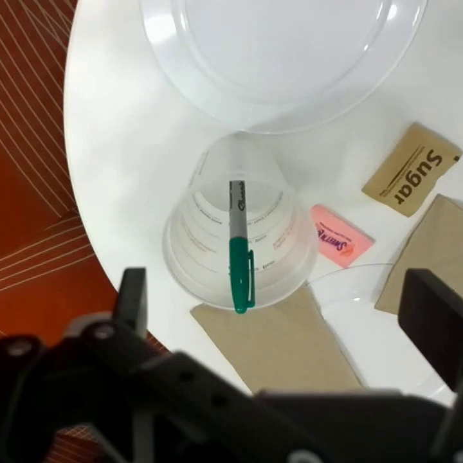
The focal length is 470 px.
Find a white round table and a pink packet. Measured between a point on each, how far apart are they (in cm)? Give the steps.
White round table: pixel (110, 161), depth ≈ 39.3 cm
Pink packet: pixel (341, 236), depth ≈ 40.0 cm
Gap across the image ≈ 20.5 cm
Depth gap = 40.0 - 39.3 = 0.7 cm
Straight-line distance = sqrt(gap across the image^2 + depth gap^2) = sqrt(20.5^2 + 0.7^2) = 20.5 cm
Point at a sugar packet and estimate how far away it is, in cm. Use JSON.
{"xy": [411, 168], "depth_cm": 36.1}
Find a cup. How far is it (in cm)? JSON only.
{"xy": [190, 254], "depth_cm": 33.2}
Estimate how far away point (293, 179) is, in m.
0.381
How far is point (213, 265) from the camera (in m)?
0.339
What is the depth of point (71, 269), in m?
0.806
